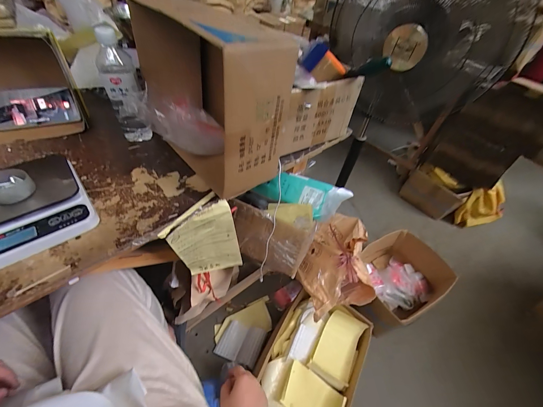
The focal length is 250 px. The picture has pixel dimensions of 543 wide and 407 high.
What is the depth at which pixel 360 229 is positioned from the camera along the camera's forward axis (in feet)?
2.761

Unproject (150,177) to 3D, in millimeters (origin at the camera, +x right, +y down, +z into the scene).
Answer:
(-244, -53, 493)

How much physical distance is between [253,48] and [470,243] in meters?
1.859

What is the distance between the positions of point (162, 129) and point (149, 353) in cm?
39.2

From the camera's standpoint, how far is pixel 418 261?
49.58 inches

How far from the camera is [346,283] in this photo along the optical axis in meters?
0.882

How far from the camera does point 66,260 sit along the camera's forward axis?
14.09 inches

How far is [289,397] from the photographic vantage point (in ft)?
2.579

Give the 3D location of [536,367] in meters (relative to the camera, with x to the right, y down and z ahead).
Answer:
(1.178, 0.731, 1.091)

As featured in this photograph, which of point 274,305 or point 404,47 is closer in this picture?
point 404,47

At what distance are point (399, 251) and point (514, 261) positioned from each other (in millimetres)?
852

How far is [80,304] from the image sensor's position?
426 millimetres

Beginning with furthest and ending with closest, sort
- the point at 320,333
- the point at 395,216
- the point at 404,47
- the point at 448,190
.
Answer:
the point at 395,216, the point at 448,190, the point at 320,333, the point at 404,47

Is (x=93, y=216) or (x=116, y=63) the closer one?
(x=93, y=216)

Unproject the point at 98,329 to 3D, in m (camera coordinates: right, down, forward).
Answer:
(-0.289, 0.212, 0.411)

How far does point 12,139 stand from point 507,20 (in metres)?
2.158

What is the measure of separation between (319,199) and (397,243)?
887 mm

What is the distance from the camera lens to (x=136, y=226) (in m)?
0.409

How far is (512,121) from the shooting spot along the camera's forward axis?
1267mm

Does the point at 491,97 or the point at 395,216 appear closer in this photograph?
the point at 491,97

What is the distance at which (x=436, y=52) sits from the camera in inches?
45.38

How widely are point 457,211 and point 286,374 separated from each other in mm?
1436

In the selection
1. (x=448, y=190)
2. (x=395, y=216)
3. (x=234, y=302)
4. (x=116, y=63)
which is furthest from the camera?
(x=395, y=216)
